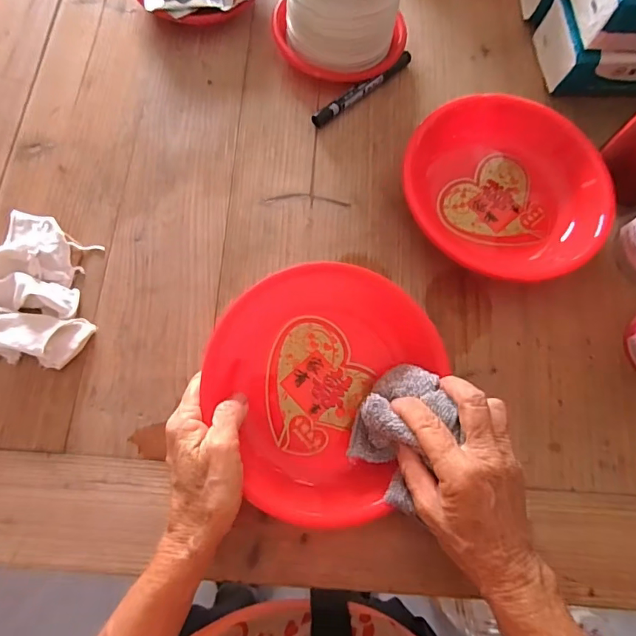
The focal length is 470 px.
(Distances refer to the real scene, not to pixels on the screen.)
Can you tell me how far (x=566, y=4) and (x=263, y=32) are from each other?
321mm

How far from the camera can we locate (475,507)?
0.985 ft

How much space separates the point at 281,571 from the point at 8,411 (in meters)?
0.254

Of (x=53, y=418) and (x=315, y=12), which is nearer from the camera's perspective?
(x=53, y=418)

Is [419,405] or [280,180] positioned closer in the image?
[419,405]

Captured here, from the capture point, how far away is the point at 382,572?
373 millimetres

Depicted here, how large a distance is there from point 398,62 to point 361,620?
1.753ft

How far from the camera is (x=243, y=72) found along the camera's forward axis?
49.8cm

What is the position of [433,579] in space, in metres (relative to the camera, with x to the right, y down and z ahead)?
(0.088, 0.198, 0.370)

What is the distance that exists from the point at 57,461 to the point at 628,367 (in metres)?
0.493

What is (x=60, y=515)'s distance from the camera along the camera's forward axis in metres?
0.372

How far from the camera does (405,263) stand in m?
0.445

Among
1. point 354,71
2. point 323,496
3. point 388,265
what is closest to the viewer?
point 323,496

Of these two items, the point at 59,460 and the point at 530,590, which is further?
the point at 59,460

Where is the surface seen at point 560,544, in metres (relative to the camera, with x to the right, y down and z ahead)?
(0.191, 0.177, 0.384)

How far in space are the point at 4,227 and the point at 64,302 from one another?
0.350 ft

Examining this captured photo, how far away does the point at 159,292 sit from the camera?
42.4cm

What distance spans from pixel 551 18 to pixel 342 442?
495 millimetres

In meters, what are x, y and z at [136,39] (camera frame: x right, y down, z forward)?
(-0.198, -0.304, 0.498)

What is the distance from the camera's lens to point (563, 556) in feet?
1.252

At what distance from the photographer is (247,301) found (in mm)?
359

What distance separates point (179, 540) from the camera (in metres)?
0.301

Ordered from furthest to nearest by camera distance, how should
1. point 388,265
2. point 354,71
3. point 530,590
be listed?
point 354,71 > point 388,265 > point 530,590
